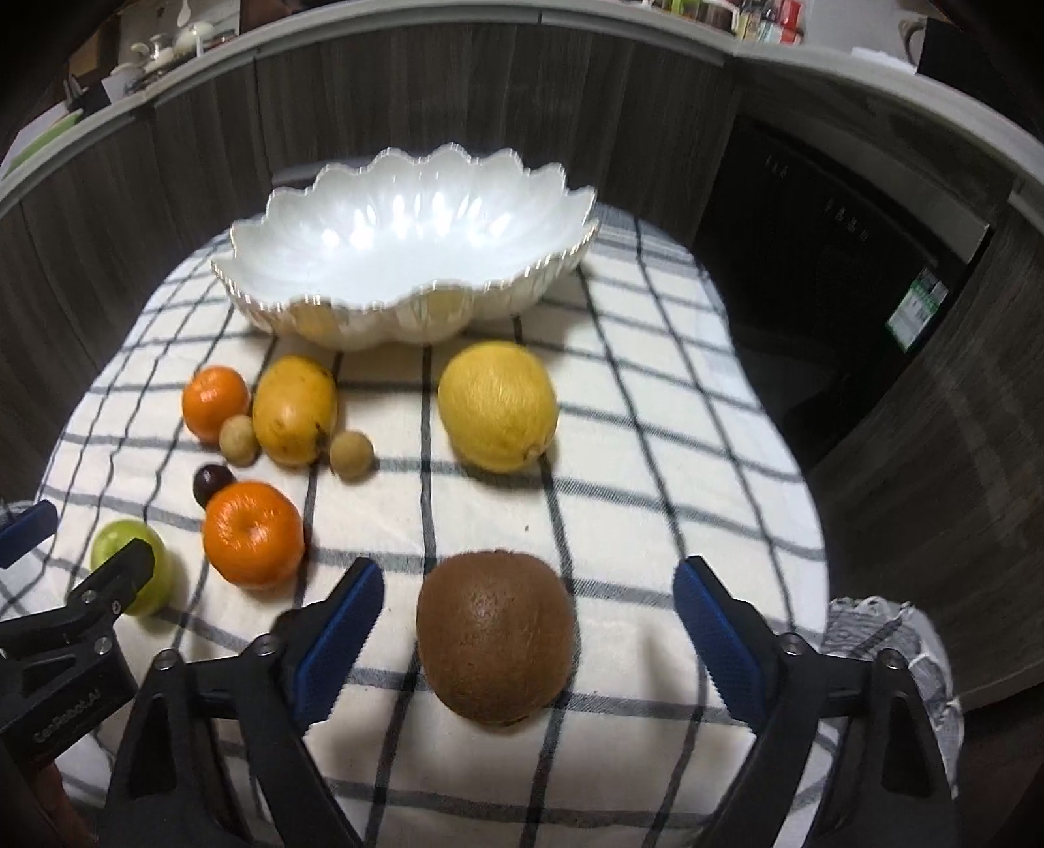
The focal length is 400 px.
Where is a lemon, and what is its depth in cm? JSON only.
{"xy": [498, 408], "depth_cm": 16.3}
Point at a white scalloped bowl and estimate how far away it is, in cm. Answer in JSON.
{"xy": [404, 248], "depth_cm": 30.6}
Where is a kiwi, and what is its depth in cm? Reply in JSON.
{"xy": [494, 614], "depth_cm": 11.3}
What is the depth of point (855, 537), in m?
0.328
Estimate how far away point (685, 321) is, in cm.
29.1
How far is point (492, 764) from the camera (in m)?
0.121
